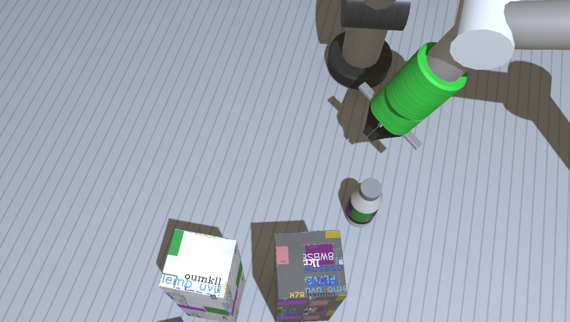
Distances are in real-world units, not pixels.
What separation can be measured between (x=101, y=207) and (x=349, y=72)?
1.519ft

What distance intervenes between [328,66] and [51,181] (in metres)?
0.501

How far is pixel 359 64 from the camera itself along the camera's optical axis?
0.860m

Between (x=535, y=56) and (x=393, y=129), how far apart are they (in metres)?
0.451

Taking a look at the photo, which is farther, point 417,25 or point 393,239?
point 417,25

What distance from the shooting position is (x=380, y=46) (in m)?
0.831

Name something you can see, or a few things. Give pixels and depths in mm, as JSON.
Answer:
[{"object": "bottle", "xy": [363, 202], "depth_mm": 705}, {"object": "box", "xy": [308, 275], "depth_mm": 552}]

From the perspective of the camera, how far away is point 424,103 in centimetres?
59.3

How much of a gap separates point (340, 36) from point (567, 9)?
47.1 centimetres

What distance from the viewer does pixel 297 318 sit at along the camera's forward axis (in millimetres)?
686

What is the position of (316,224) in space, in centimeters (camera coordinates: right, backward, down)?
(5.0, -78.1, 9.9)

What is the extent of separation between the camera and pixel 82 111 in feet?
2.809

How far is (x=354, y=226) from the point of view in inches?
30.75

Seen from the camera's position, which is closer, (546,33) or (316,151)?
(546,33)

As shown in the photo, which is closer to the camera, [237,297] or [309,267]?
[309,267]

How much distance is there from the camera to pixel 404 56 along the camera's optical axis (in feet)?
3.030

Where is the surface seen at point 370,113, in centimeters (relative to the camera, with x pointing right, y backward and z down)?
(11.8, -69.8, -6.7)

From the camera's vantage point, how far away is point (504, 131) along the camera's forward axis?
86.1 centimetres
